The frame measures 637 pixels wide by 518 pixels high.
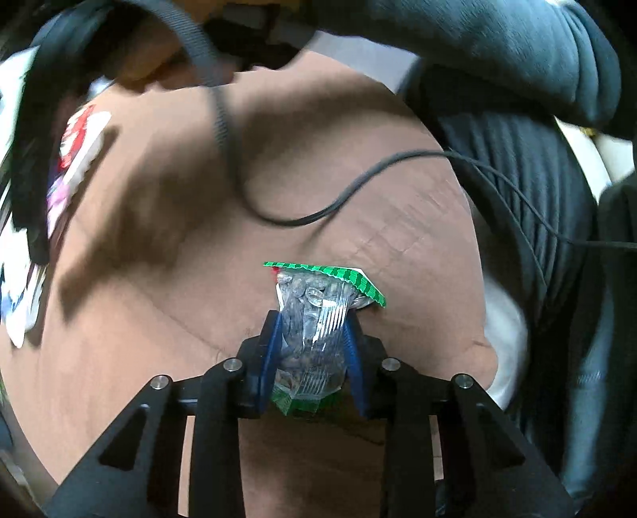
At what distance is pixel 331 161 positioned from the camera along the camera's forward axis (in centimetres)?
15.2

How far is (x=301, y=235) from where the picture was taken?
0.135 m

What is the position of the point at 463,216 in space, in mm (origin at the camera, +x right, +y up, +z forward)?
(98, 27, 137)

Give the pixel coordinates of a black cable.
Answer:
(318, 215)

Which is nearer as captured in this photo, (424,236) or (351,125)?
(424,236)

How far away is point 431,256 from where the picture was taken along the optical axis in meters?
0.129

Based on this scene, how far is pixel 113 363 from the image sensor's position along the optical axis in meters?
0.110

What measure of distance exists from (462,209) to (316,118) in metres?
0.124

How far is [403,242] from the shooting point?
0.434 feet

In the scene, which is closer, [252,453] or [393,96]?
[252,453]

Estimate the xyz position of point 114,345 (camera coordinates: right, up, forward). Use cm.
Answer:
(-12.8, -5.7, 11.4)

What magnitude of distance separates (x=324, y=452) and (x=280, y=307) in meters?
0.080

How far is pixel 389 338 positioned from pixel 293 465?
85 mm

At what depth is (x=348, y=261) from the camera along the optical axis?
13.0 cm

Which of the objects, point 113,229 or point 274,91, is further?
point 274,91

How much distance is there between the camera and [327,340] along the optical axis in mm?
107

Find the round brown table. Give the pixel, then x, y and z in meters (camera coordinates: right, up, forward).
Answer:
(159,279), at (-0.093, -0.013, 0.128)

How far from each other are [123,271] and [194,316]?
0.222 ft

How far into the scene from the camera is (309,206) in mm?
141
